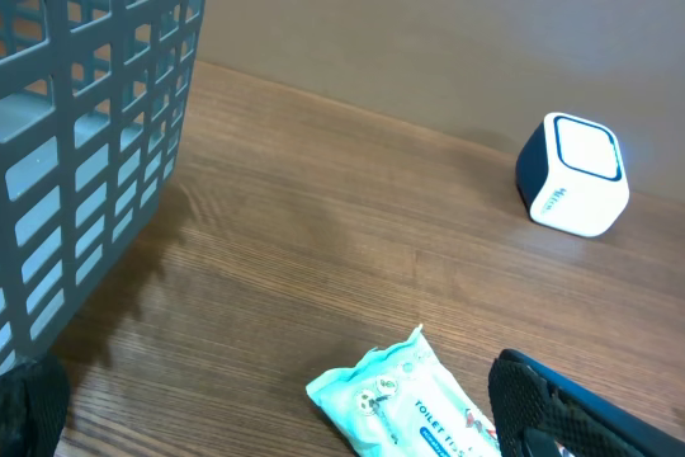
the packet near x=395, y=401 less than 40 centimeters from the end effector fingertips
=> Yes.
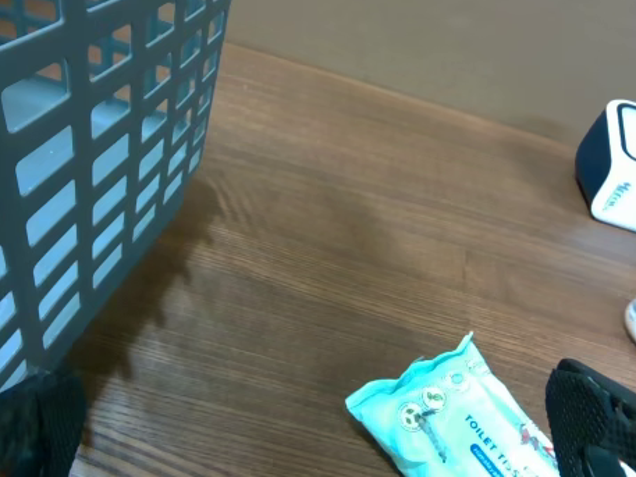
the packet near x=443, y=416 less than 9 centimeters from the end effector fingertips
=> No.
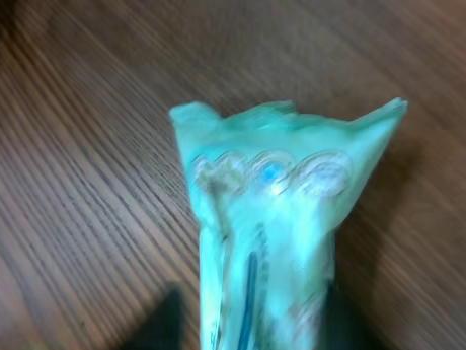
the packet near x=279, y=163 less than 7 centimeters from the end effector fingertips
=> Yes.
